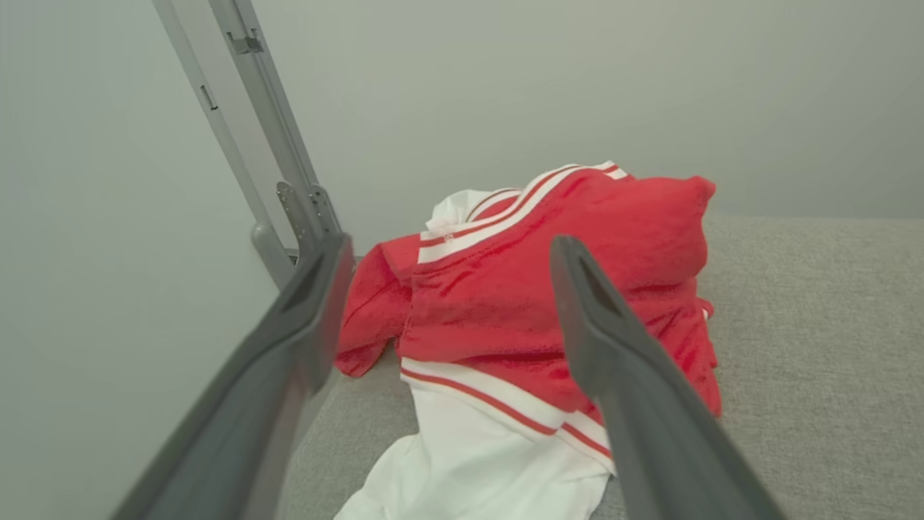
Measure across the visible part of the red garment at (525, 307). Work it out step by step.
True size ≈ 11.7 cm
Edge pixels: (523, 190), (529, 428)
Size in pixels = √((529 - 523)² + (428 - 190)²) = 238 px
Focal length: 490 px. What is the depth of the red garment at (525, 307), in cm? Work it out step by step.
Depth = focal length · true size / size in pixels = 490 · 11.7 / 238 = 24.1 cm
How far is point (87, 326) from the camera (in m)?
0.52
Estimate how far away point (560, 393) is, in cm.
21.3
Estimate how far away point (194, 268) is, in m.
0.64
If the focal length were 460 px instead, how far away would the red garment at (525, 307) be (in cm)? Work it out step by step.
Depth = focal length · true size / size in pixels = 460 · 11.7 / 238 = 22.6 cm
